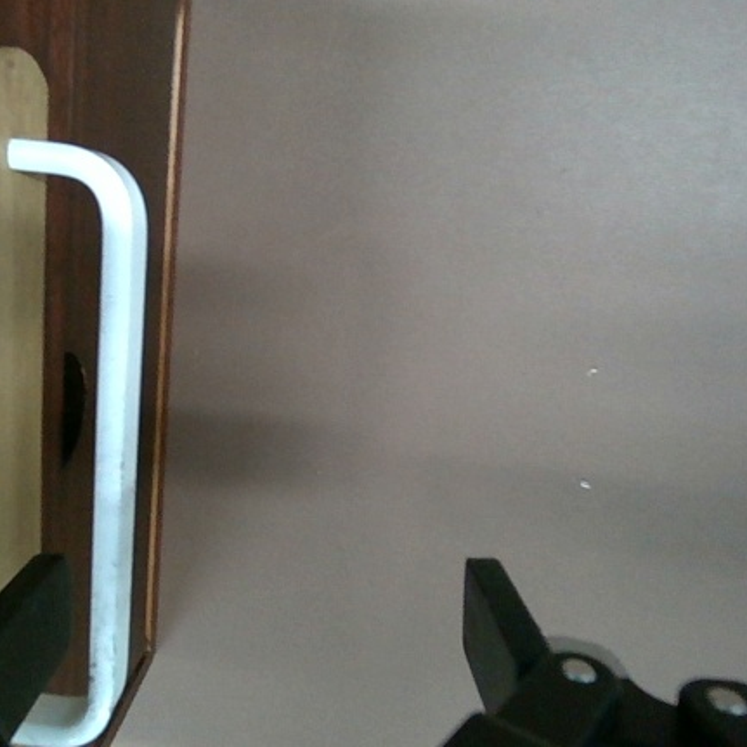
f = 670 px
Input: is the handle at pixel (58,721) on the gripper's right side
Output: no
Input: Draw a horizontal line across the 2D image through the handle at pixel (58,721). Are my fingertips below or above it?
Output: In the 2D image, the fingertips are above the handle at pixel (58,721).
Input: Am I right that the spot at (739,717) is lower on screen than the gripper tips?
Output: Yes.
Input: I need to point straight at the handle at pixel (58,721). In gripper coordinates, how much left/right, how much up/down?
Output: Go 6.2 centimeters to the left and 5.0 centimeters down.
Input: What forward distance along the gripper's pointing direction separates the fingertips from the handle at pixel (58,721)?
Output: The handle at pixel (58,721) is 2.2 centimeters ahead.
